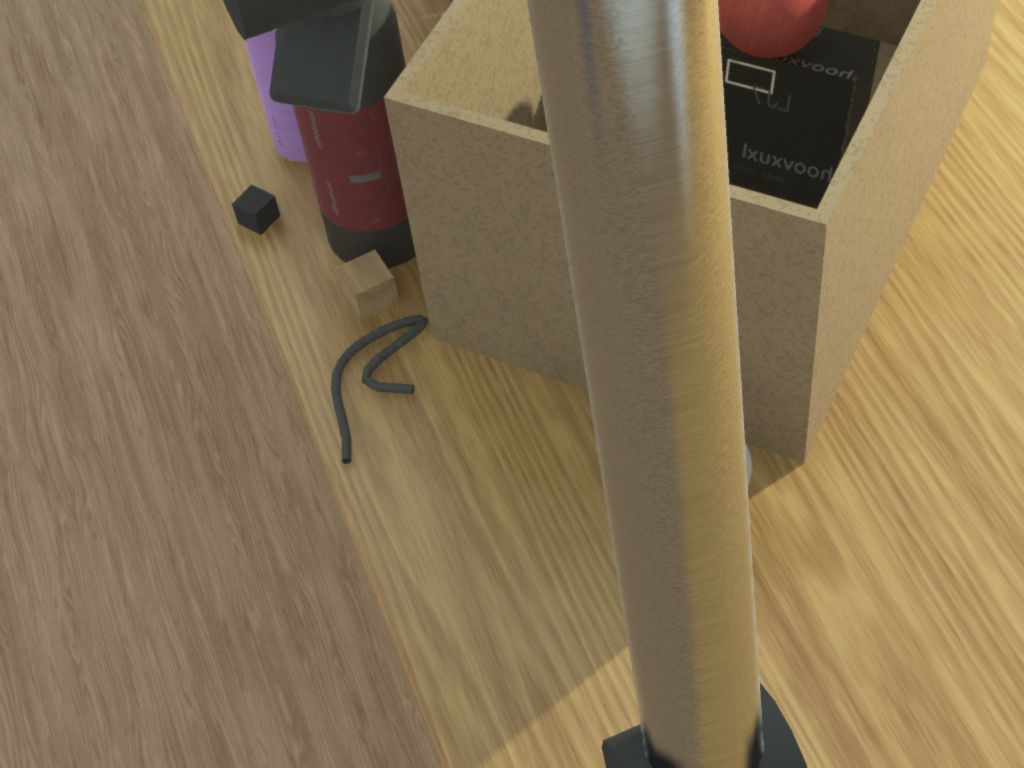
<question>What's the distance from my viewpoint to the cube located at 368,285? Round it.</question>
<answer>~112 cm</answer>
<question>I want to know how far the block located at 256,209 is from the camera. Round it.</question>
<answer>~118 cm</answer>
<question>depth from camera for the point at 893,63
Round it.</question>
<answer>~93 cm</answer>
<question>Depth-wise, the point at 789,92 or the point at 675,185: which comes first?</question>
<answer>The point at 675,185</answer>
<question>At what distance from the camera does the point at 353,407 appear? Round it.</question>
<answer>~109 cm</answer>
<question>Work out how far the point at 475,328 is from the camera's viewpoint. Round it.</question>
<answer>~109 cm</answer>
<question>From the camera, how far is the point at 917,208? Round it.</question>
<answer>~114 cm</answer>
